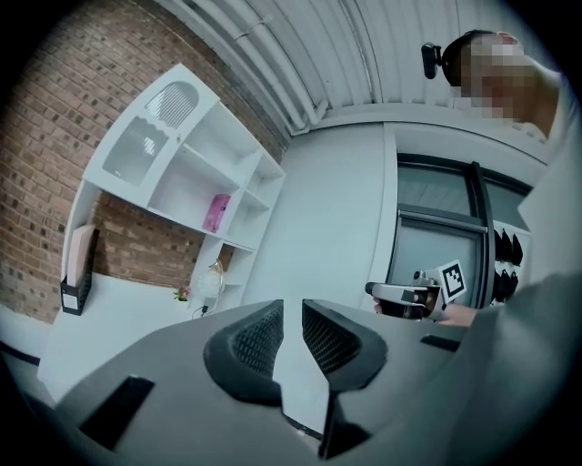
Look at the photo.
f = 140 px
Camera-to-point (x=232, y=135) range? Use cm.
Answer:
77.0 cm
Camera-to-point (x=384, y=223) range? Use cm.
Answer:
81.5 cm
Camera-to-point (x=341, y=275) range? Use cm.
Answer:
84.0 cm
Camera-to-point (x=192, y=204) range? Use cm.
Answer:
76.0 cm
Camera-to-point (x=218, y=294) range? Use cm.
Answer:
58.3 cm
Camera-to-point (x=403, y=146) range? Use cm.
Answer:
116.5 cm
